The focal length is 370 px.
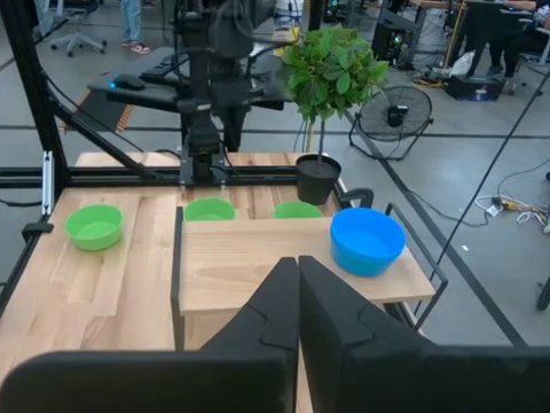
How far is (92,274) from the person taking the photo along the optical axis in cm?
71.8

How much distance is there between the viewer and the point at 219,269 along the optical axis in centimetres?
57.8

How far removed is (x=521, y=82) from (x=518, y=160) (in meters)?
2.126

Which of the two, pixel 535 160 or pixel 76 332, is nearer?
pixel 76 332

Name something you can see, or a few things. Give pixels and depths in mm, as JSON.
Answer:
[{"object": "blue bowl", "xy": [367, 239], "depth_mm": 632}]

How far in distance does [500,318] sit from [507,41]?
11.912 feet

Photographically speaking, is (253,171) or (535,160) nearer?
(253,171)

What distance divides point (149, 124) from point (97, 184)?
7.319ft

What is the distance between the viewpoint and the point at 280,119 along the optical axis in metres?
3.332

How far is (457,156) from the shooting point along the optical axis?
3.097 metres

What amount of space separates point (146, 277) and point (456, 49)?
4851mm

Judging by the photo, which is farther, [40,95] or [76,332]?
[40,95]

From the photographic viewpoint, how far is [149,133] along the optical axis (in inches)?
113.96

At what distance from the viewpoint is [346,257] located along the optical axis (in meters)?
0.587

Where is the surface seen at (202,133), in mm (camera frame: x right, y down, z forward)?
(-177, -176, 895)

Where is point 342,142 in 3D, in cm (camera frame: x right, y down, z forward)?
(55.0, -52.5, 309.2)

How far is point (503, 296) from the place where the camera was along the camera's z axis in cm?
191.9

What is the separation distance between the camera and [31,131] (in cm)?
272.1
